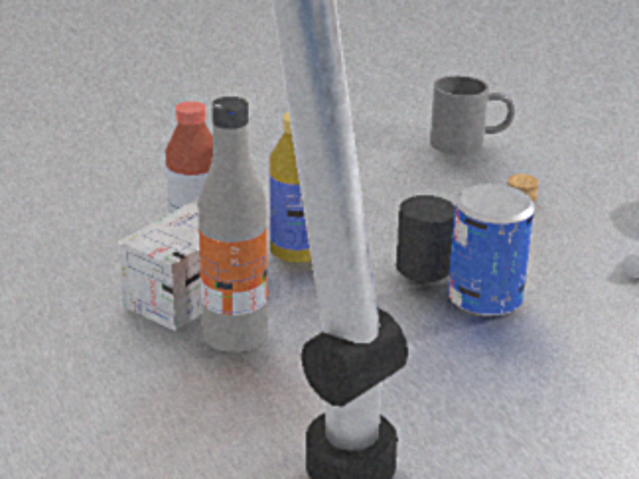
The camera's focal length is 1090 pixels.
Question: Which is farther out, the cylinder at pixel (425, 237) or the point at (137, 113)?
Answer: The point at (137, 113)

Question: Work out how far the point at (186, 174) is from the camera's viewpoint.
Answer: 109.3 cm

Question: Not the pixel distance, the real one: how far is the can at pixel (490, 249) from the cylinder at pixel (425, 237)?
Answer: 8.6 cm

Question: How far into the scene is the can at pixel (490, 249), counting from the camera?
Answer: 100.5 cm

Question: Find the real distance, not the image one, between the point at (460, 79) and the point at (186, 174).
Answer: 44.4 cm

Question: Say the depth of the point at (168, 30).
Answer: 173.5 cm

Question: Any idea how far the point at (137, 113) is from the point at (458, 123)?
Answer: 43.0 cm

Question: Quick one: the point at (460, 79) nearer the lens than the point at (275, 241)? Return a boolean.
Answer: False

